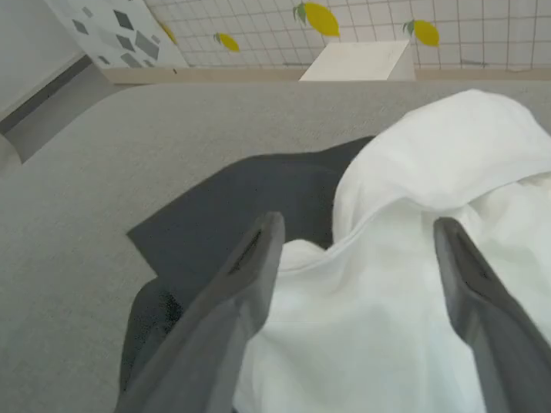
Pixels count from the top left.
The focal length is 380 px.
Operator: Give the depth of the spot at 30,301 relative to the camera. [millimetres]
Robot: Roughly 345 mm from the viewpoint.
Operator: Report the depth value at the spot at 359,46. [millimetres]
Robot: The spot at 359,46 sits about 904 mm away.
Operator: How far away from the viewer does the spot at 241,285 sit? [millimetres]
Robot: About 85 mm from the camera.
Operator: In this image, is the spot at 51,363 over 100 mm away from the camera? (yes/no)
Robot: Yes
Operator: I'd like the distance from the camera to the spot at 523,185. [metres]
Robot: The spot at 523,185 sits about 0.173 m away.
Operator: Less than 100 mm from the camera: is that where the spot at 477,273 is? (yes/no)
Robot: Yes
